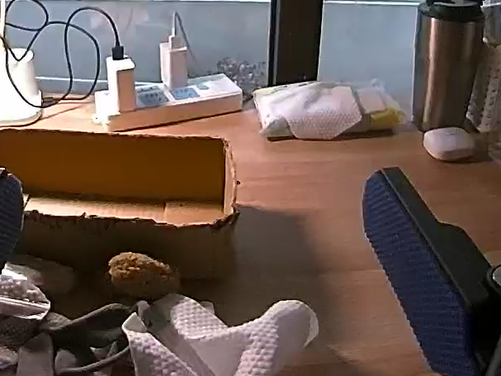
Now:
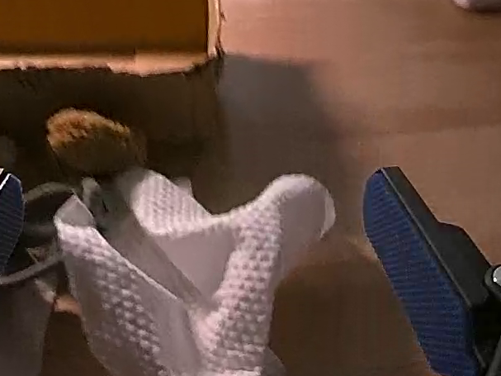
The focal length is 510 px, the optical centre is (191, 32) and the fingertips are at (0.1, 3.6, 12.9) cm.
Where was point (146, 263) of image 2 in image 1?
[184, 357]
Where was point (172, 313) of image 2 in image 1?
out of view
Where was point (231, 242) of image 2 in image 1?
[243, 344]
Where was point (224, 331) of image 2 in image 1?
out of view
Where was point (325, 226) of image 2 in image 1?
[310, 337]
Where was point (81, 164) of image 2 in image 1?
[132, 290]
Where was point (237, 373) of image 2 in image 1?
out of view
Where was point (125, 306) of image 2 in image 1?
out of view
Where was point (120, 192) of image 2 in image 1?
[161, 310]
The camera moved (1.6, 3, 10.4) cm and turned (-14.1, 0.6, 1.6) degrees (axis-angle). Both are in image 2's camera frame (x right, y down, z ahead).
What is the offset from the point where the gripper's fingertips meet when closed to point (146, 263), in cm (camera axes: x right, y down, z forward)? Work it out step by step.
Match in image 1: (184, 357)
Lens distortion: too large to triangulate
Estimated depth ≈ 21.3 cm
Right of the camera ≈ -2.0 cm
Down from the camera ≈ 10.4 cm
Offset = (right, down, depth) − fingertips = (-2.0, 10.4, 21.3) − (0.1, 3.6, 12.9) = (-2.1, 6.8, 8.4) cm
If I closed now, would that point be between the fingertips? no
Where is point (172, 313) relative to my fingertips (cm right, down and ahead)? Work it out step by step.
Match in image 1: out of view, so can't triangulate
Estimated depth ≈ 18.3 cm
Right of the camera ≈ -0.8 cm
Down from the camera ≈ 11.3 cm
Offset = (right, down, depth) − fingertips = (-0.8, 11.3, 18.3) − (0.1, 3.6, 12.9) = (-0.9, 7.7, 5.4) cm
If I closed now, would that point be between the fingertips? no
